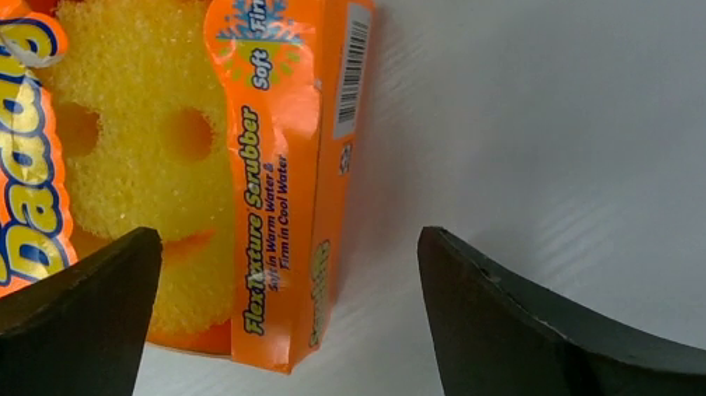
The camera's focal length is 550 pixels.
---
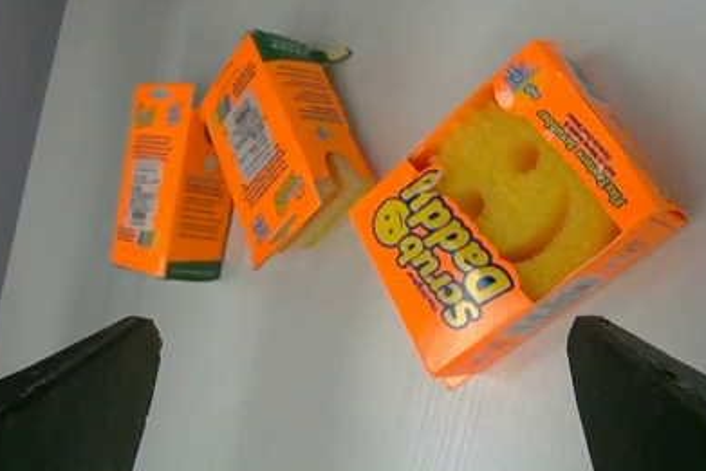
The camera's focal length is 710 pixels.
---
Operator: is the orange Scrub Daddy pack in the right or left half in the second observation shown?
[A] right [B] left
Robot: A
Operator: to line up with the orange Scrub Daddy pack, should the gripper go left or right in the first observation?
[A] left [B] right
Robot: A
